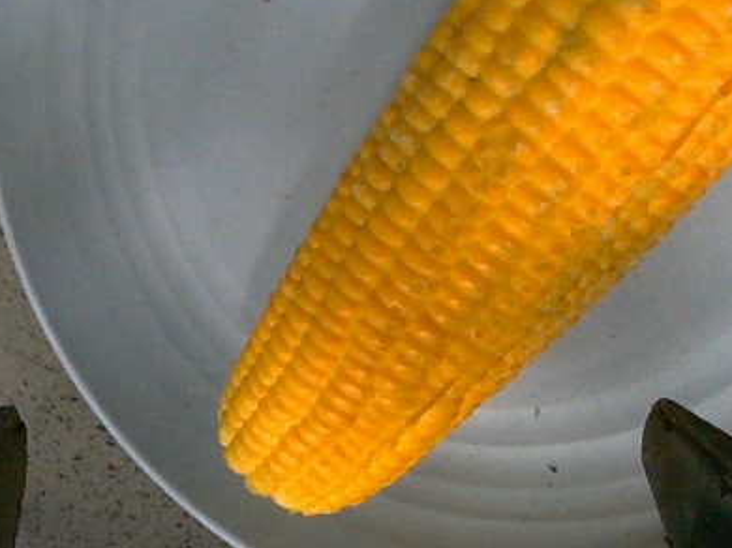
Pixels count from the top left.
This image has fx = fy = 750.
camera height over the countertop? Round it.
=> The camera is at 16 cm.
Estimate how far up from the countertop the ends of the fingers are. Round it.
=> The tips are 8 cm up.
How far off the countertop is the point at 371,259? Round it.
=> It's 5 cm up.
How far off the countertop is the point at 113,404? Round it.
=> It's 3 cm up.
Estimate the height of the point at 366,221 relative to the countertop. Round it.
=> It's 5 cm up.
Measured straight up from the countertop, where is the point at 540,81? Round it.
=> It's 5 cm up.
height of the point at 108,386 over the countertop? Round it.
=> It's 3 cm up.
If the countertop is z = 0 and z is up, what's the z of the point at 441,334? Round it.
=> It's 5 cm up.
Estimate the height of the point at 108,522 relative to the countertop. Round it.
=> It's 0 cm up.
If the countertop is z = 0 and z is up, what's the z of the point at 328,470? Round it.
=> It's 4 cm up.
